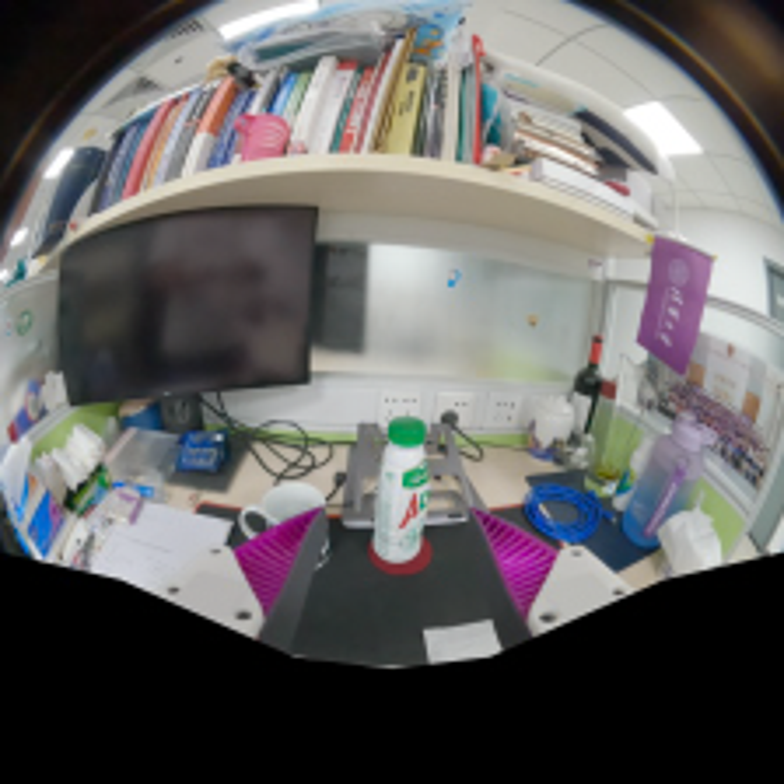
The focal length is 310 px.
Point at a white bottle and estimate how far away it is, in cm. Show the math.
Pixel: (404, 488)
Opposite edges: (378, 487), (427, 493)
Size in pixels = √((427 - 378)² + (493 - 487)²) = 49 px
True size ≈ 5.4 cm
Distance from the camera = focal length × true size / size in pixels = 310 × 5.4 / 49 = 34.2 cm
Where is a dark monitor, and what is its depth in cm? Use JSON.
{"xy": [204, 299], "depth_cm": 42.0}
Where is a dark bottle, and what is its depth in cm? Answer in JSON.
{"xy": [586, 383], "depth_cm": 58.0}
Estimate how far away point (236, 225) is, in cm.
39.5
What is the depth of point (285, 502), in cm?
35.5
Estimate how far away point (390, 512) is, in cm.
33.0
